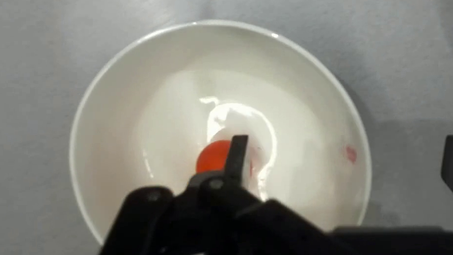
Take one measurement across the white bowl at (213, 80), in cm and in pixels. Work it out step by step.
Real size ≈ 17.0 cm
Opposite edges: (70, 136), (360, 119)
Apparent size = √((360 - 70)² + (136 - 119)²) = 290 px
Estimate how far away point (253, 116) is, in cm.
26.8
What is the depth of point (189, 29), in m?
0.210
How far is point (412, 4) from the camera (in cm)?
25.6
